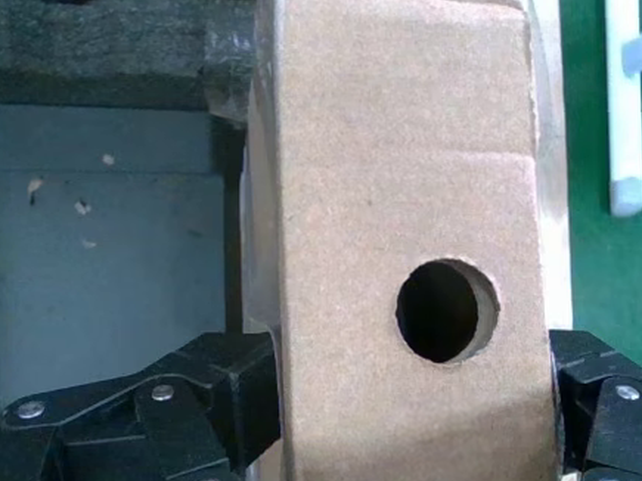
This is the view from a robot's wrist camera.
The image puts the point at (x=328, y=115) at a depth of 11.8 cm.
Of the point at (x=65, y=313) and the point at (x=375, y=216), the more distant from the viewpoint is the point at (x=65, y=313).
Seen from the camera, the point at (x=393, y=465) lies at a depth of 11.2 cm.
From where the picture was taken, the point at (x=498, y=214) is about 12.1 cm away.
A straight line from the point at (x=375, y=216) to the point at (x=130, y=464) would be 6.0 cm long.
